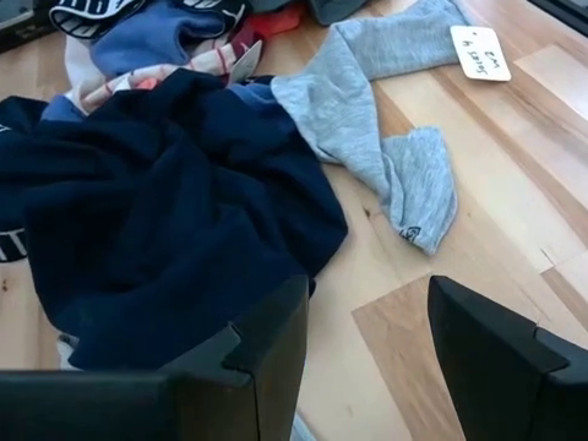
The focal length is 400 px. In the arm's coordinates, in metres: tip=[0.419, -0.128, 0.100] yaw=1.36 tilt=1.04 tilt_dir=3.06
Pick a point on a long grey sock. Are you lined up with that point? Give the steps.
Long grey sock: pixel (375, 48)
Going straight down, the gripper lands at: (402, 387)
Offset right in the image ≈ 0.009 m (measured parallel to the ground, though from here the point appears left of the landing spot)
Offset up in the image ≈ 0.216 m
Image right, in the arm's axes = (cos(yaw), sin(yaw)) = (cos(1.36), sin(1.36)) = (0.209, 0.978)
Image up, in the arm's axes = (-sin(yaw), cos(yaw)) = (-0.978, 0.209)
Move = offset right × image right + offset up × image up = 0.009 × (0.209, 0.978) + 0.216 × (-0.978, 0.209) = (-0.209, 0.054) m
Goal = tip + move = (0.419, -0.128) + (-0.209, 0.054) = (0.210, -0.074) m
Distance to move = √((-0.209)² + 0.054²) = 0.216 m
Lined up (within 0.02 m)? 0.216 ≥ 0.02, so no
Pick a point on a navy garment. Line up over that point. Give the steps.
Navy garment: pixel (168, 197)
Going straight down, the gripper lands at: (402, 387)
Offset right in the image ≈ -0.101 m
Offset up in the image ≈ 0.079 m
Image right, in the arm's axes = (cos(yaw), sin(yaw)) = (cos(1.36), sin(1.36)) = (0.209, 0.978)
Image up, in the arm's axes = (-sin(yaw), cos(yaw)) = (-0.978, 0.209)
Move = offset right × image right + offset up × image up = -0.101 × (0.209, 0.978) + 0.079 × (-0.978, 0.209) = (-0.098, -0.082) m
Goal = tip + move = (0.419, -0.128) + (-0.098, -0.082) = (0.321, -0.210) m
Distance to move = √((-0.098)² + (-0.082)²) = 0.128 m
Lined up to begin with (within 0.02 m)? 0.128 ≥ 0.02, so no
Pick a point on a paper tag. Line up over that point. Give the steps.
Paper tag: pixel (475, 42)
Going straight down, the gripper lands at: (402, 387)
Offset right in the image ≈ 0.078 m
Offset up in the image ≈ 0.218 m
Image right, in the arm's axes = (cos(yaw), sin(yaw)) = (cos(1.36), sin(1.36)) = (0.209, 0.978)
Image up, in the arm's axes = (-sin(yaw), cos(yaw)) = (-0.978, 0.209)
Move = offset right × image right + offset up × image up = 0.078 × (0.209, 0.978) + 0.218 × (-0.978, 0.209) = (-0.197, 0.122) m
Goal = tip + move = (0.419, -0.128) + (-0.197, 0.122) = (0.222, -0.006) m
Distance to move = √((-0.197)² + 0.122²) = 0.232 m
Lined up to begin with (within 0.02 m)? 0.232 ≥ 0.02, so no
